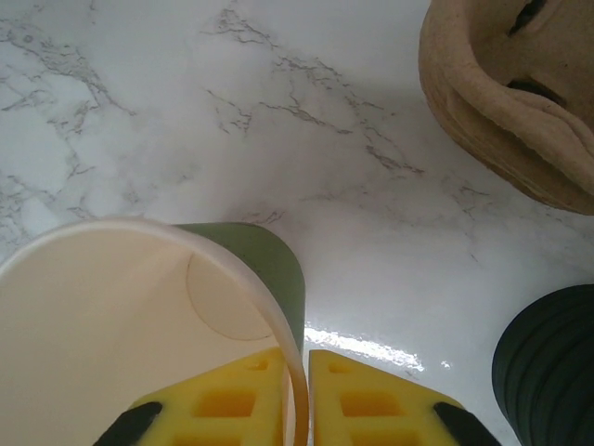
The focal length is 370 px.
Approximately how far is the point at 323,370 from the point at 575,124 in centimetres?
9.3

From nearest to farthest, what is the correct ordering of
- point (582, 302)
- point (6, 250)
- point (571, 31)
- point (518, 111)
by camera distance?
point (518, 111)
point (571, 31)
point (582, 302)
point (6, 250)

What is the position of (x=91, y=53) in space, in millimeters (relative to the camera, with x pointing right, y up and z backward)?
(-108, 91, -190)

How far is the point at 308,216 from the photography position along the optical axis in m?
0.185

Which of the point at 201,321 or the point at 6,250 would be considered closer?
the point at 201,321

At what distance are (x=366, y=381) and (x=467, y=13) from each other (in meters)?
0.099

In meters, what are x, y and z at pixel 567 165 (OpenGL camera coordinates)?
(0.073, 0.016, -0.097)

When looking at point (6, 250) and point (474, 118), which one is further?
point (6, 250)

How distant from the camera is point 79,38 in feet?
0.624

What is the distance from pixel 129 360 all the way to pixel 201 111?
0.121 metres

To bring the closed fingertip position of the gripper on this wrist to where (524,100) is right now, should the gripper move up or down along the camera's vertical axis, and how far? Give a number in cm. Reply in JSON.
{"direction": "up", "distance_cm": 7.0}

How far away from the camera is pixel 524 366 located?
0.154 meters

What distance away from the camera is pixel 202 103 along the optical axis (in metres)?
0.185

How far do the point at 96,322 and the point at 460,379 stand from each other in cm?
16.9

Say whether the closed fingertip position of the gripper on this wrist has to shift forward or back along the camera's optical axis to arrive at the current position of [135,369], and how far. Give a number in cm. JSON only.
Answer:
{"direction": "forward", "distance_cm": 4.1}

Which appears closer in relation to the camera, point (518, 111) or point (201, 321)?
point (518, 111)

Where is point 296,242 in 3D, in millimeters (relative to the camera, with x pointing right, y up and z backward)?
(0, -9, -187)

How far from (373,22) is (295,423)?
168 millimetres

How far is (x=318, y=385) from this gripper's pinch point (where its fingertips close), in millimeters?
23

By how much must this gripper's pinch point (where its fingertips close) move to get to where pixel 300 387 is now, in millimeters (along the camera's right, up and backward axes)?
(0, 1, 14)

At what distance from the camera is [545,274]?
17.2 centimetres

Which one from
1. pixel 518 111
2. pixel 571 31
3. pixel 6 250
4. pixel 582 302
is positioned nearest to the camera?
pixel 518 111

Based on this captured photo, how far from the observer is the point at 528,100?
0.320 ft

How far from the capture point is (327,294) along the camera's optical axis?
0.189 m

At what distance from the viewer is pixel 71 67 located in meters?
0.193

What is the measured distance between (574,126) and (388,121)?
0.281ft

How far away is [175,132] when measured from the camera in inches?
7.45
